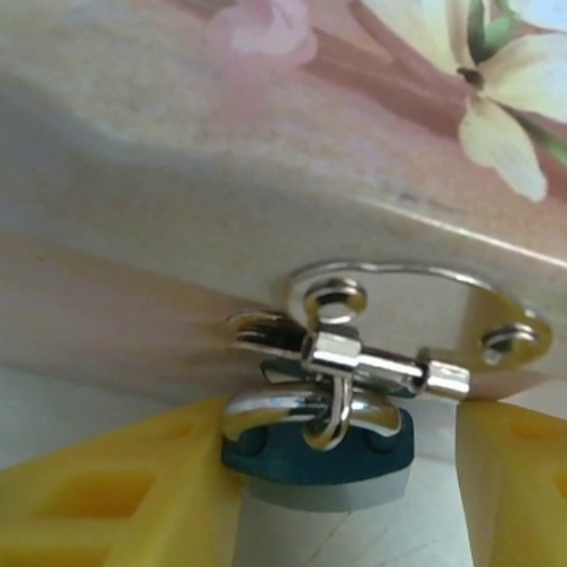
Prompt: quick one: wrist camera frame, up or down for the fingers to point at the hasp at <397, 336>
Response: up

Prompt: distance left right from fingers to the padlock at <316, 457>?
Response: 5 millimeters left

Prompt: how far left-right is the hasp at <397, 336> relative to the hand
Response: 4 millimeters right

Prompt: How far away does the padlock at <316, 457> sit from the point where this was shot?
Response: about 77 millimeters

